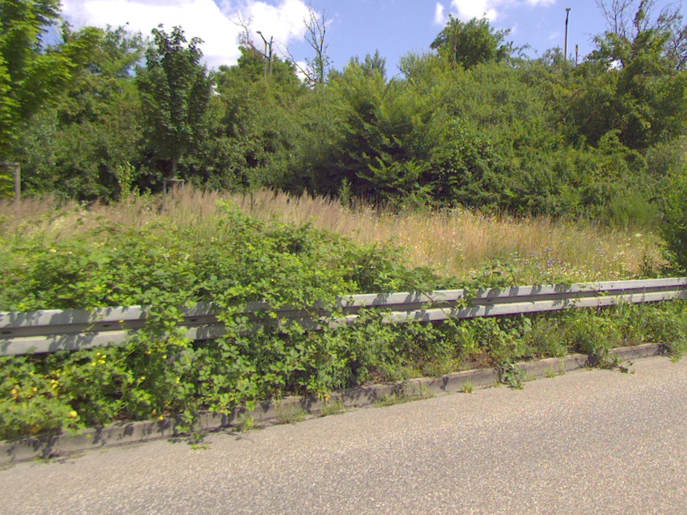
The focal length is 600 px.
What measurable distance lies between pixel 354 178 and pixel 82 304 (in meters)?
17.5

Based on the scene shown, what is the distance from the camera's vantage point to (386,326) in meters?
5.87

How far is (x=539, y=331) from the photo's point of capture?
22.7 ft

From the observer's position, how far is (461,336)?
623 centimetres

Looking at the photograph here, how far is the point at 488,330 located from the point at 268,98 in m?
25.6

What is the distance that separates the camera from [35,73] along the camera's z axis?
11.1 meters

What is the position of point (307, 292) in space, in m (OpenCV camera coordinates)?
(-0.32, 0.30, 5.52)

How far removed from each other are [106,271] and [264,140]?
2007cm

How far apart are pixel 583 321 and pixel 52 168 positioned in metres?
22.8

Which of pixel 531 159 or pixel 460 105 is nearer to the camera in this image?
pixel 531 159

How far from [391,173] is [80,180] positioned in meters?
12.0

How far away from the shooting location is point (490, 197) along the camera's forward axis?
19.7 m

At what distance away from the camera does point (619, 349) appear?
7.13m

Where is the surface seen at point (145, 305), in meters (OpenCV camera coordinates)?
(-1.54, 0.36, 4.85)

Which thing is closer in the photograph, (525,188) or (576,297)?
(576,297)

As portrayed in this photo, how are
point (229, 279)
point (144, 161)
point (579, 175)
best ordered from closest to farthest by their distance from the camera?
1. point (229, 279)
2. point (579, 175)
3. point (144, 161)

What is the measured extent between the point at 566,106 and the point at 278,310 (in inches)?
879

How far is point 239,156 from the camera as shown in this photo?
21868 millimetres

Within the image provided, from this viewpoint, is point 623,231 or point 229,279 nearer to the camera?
point 229,279

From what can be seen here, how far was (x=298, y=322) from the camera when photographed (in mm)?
5600

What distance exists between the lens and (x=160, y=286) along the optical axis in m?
5.34

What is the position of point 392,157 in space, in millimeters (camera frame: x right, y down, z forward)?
(1732, -3318, 20648)

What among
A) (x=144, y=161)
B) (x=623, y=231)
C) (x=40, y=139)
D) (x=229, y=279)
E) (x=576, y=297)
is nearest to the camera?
(x=229, y=279)
